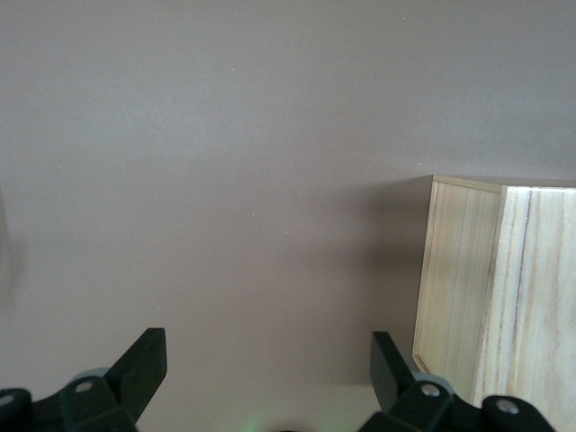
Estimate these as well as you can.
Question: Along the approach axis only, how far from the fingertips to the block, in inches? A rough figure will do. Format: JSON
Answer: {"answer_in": 10}

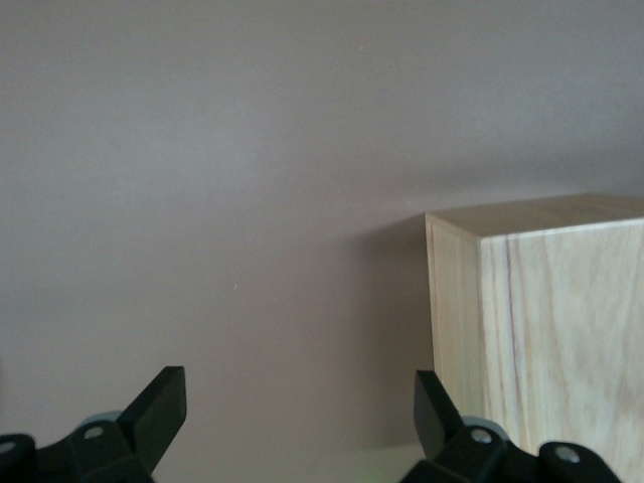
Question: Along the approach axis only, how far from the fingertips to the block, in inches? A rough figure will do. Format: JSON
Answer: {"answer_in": 10}

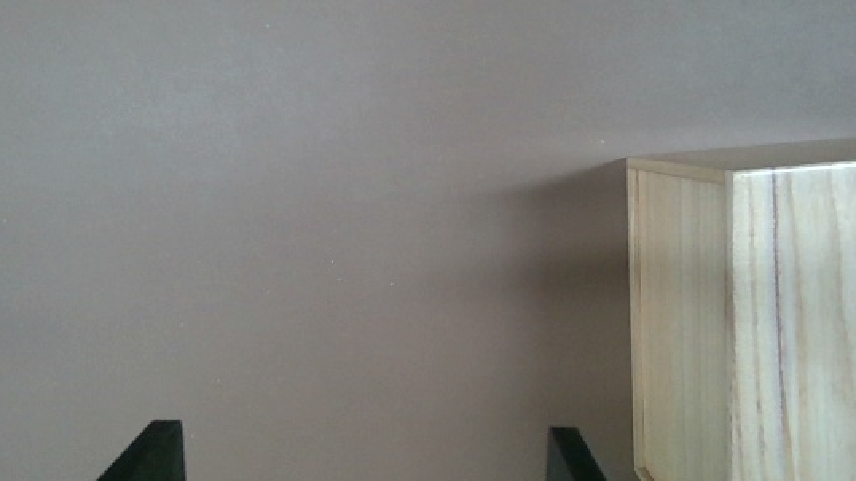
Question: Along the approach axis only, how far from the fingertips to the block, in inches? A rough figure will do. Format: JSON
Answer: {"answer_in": 11}

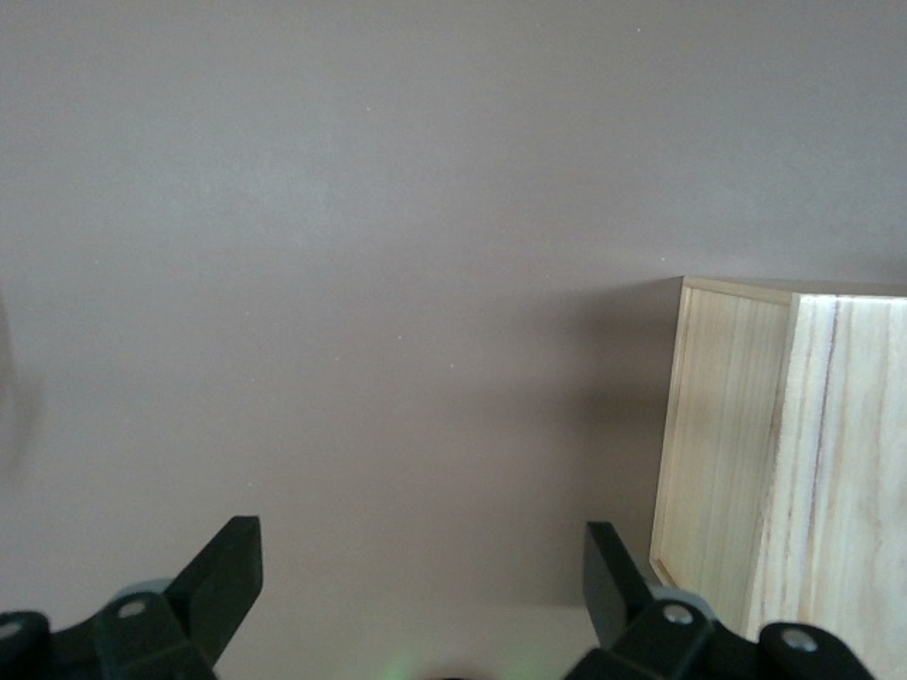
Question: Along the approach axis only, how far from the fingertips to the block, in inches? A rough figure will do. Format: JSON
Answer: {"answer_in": 10}

